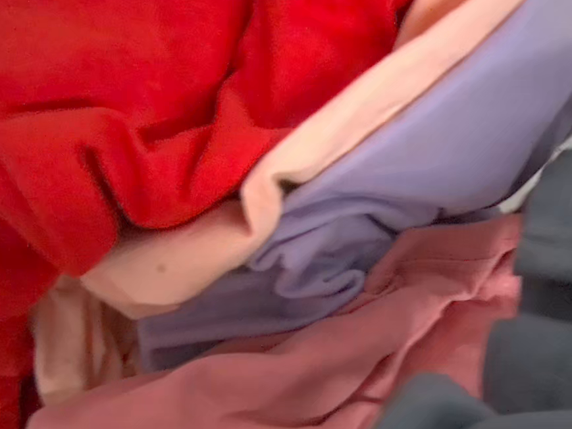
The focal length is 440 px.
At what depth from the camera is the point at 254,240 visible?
0.162 meters

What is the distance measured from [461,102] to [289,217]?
0.077 m

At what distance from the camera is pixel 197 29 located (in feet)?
0.638

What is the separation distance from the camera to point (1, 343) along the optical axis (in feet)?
0.601

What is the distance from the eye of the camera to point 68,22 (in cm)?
17.6

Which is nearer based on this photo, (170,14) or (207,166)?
(207,166)

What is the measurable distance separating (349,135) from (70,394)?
148 mm

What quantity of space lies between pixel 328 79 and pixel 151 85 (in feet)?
0.210

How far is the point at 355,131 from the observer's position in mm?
164

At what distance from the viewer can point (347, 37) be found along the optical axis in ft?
0.601

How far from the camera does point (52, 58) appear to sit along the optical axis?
168mm

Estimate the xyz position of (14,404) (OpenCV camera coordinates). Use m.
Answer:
(-0.114, 0.078, 0.200)

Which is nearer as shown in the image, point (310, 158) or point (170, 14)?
point (310, 158)

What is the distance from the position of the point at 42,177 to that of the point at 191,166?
0.141 ft

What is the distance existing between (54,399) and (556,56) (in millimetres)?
241

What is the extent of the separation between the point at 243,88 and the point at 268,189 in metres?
0.046

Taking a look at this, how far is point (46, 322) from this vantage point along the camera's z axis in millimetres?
198

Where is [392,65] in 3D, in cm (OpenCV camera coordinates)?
(3.8, -4.7, 16.0)

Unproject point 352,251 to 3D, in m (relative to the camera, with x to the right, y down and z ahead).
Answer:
(0.028, 0.015, 0.184)

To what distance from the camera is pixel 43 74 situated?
16.5 centimetres

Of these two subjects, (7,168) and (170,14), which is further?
(170,14)
